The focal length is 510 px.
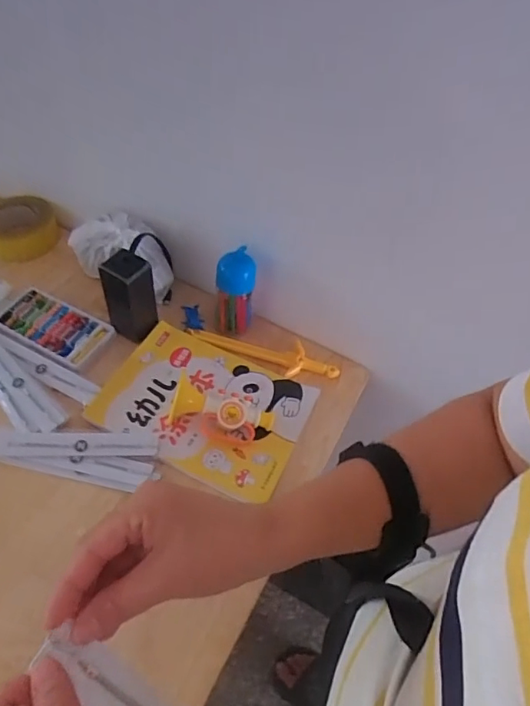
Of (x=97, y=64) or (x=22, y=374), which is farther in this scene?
(x=22, y=374)

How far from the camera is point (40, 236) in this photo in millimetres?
819

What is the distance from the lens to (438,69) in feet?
1.191

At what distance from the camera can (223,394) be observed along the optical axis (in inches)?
25.19

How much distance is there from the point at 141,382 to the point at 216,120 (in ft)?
1.134

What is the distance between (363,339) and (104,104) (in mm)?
465

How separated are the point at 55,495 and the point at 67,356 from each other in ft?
0.625

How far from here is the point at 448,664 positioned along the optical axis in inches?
9.14

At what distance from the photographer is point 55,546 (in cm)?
55.3

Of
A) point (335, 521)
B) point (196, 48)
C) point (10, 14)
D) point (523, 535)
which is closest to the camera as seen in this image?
point (523, 535)

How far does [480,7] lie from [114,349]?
56.6 cm

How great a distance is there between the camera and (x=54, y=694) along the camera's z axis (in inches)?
9.62

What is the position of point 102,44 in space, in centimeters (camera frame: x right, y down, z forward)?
(-17.8, -33.8, 54.4)

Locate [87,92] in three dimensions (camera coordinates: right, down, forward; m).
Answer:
(-0.227, -0.332, 0.634)

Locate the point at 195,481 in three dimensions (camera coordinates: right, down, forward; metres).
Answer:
(-0.084, 0.155, 0.615)

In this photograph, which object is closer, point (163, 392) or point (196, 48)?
point (196, 48)

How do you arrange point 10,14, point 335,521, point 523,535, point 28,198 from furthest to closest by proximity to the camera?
point 28,198 → point 10,14 → point 335,521 → point 523,535

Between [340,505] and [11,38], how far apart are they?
2.130 feet

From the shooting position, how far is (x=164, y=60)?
1.724 ft

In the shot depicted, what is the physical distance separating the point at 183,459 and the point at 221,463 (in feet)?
0.152

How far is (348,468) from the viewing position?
35.2 cm

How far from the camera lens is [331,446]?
0.655 metres
